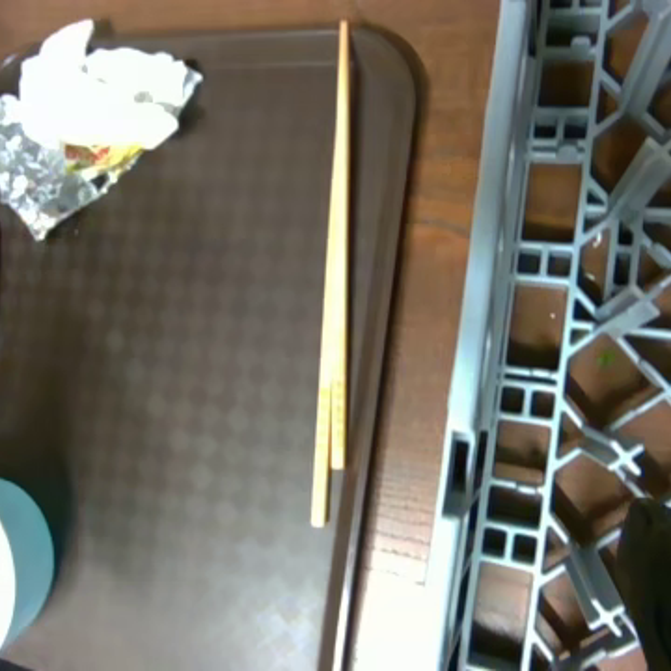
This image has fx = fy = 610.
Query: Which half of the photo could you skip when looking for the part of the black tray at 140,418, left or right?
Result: Right
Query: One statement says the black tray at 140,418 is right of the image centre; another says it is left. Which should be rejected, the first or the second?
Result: The first
